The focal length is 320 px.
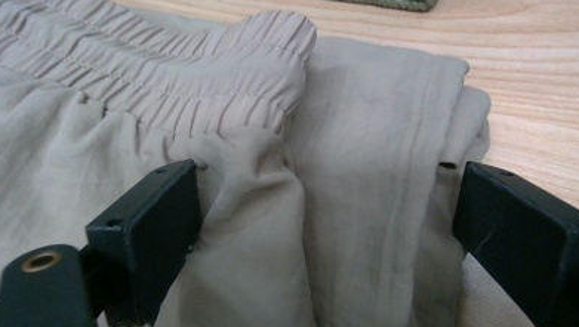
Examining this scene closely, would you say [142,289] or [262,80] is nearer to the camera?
[142,289]

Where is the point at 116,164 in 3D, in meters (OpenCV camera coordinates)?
(-0.056, 0.000, 0.104)

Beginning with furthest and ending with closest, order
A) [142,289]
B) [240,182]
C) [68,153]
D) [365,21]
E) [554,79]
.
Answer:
[365,21]
[554,79]
[68,153]
[240,182]
[142,289]

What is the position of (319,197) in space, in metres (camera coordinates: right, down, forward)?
(0.009, 0.010, 0.094)

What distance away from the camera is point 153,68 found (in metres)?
0.14

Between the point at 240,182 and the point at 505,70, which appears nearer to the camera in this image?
the point at 240,182

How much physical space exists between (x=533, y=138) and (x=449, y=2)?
93 mm

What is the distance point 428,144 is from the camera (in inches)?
3.67

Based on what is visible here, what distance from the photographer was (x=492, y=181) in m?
0.08

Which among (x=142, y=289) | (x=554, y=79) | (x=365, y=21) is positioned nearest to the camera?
(x=142, y=289)

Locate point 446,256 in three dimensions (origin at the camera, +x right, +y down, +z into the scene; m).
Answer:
(0.043, 0.026, 0.087)

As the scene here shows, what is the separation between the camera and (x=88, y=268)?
6.2cm

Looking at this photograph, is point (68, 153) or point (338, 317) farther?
point (68, 153)

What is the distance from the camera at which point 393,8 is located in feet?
0.56

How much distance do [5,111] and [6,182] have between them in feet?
0.12

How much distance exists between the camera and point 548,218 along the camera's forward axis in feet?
0.21

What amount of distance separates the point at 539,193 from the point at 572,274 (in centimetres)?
1.9

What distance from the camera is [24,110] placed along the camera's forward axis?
118 millimetres

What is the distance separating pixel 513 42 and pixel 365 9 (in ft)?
0.24

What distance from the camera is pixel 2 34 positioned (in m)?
0.15

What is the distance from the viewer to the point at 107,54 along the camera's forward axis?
0.14 metres

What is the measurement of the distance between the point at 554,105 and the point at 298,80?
11.0 cm

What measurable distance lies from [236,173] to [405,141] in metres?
0.05
